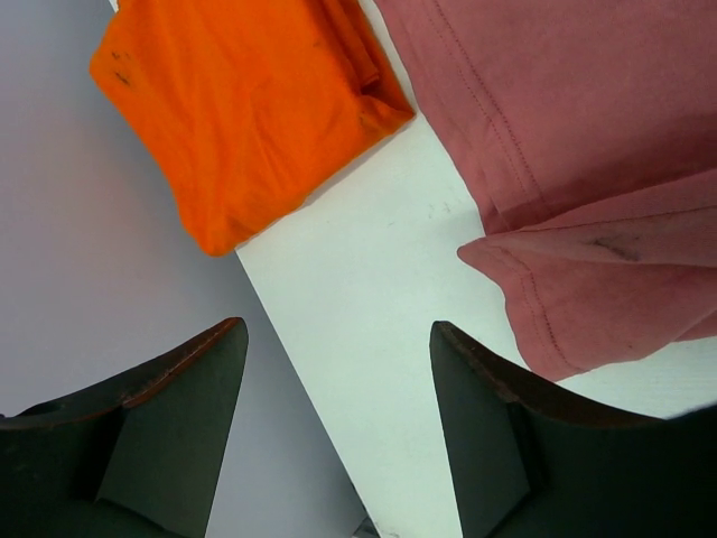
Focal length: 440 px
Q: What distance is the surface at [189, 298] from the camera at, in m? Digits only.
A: 0.436
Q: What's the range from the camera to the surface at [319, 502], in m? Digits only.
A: 0.490
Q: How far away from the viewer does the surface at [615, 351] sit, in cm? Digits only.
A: 17.8
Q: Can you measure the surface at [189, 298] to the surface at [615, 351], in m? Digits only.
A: 0.375
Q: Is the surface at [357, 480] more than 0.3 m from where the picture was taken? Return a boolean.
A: True
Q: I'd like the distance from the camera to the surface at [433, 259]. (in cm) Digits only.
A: 25.8
